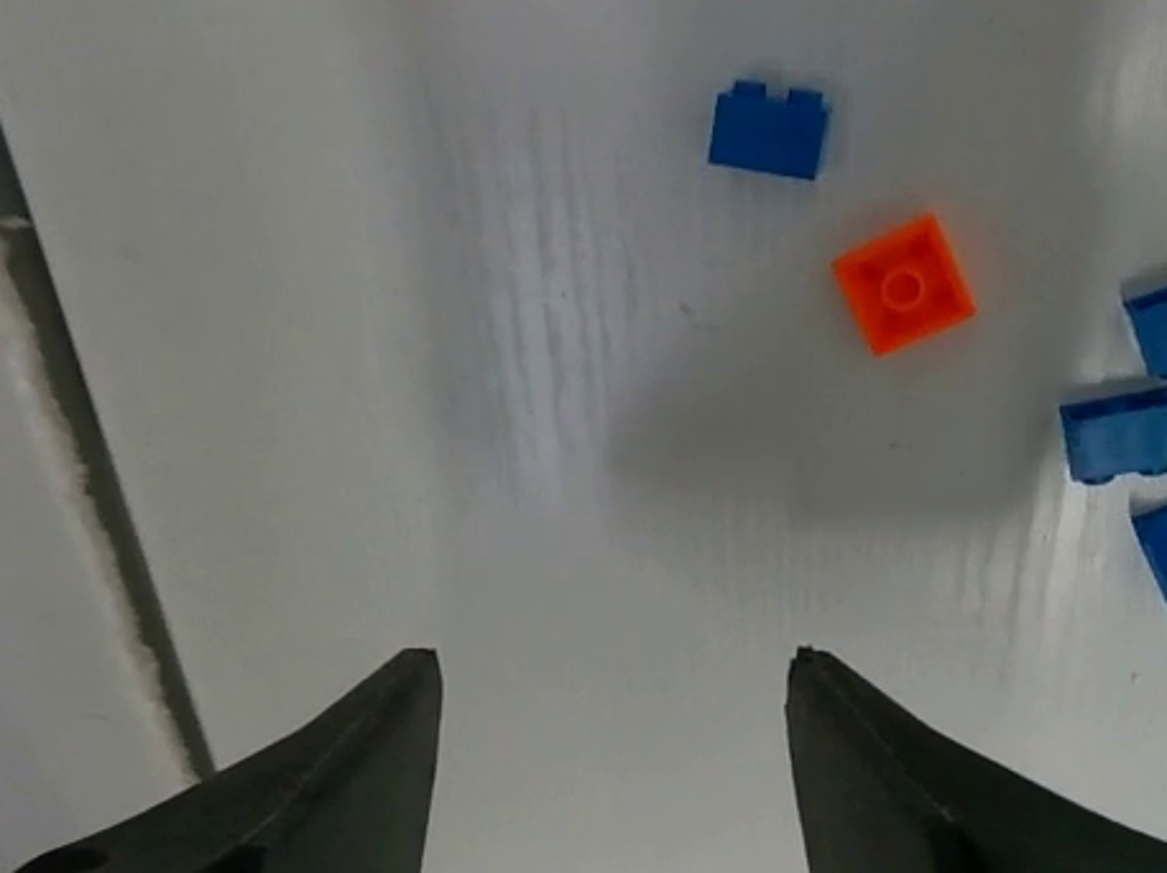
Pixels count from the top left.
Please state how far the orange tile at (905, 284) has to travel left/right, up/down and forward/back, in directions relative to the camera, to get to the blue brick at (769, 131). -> left: 0.021 m / up: 0.020 m / back: 0.007 m
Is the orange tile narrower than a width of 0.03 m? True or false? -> true
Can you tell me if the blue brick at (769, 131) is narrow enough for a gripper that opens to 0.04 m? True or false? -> true
